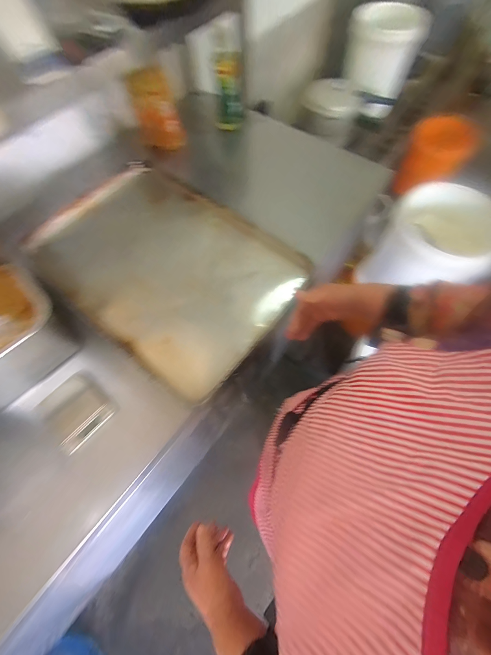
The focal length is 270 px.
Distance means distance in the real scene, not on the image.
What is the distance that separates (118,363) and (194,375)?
202 mm

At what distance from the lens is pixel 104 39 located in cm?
50.3

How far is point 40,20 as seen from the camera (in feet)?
1.487

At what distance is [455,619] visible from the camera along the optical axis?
134 mm

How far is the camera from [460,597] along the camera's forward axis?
13.6 cm

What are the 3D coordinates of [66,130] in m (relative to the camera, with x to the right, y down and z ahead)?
(-0.517, -0.567, 0.771)

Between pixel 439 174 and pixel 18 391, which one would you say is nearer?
pixel 18 391

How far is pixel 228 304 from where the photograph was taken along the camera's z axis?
612 mm

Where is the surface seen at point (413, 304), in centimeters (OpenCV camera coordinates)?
(24.4, -3.3, 38.7)

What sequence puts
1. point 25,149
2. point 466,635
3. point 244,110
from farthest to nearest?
point 244,110, point 25,149, point 466,635

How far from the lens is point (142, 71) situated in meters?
0.684

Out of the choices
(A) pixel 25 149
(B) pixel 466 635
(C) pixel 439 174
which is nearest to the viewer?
(B) pixel 466 635

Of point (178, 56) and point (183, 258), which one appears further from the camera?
point (178, 56)

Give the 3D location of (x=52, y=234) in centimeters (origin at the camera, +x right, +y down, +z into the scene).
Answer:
(-48.3, -23.3, 66.9)

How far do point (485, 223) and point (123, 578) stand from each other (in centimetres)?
179.0

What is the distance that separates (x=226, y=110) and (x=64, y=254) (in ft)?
2.168

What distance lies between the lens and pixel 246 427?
1292 millimetres

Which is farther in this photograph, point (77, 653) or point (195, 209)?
point (77, 653)

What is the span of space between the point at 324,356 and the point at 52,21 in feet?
4.298

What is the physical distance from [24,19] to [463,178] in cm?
261.8

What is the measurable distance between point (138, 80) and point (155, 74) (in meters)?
0.045

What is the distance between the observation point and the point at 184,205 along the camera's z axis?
67.9 cm

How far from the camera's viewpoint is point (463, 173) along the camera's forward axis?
1.962 metres
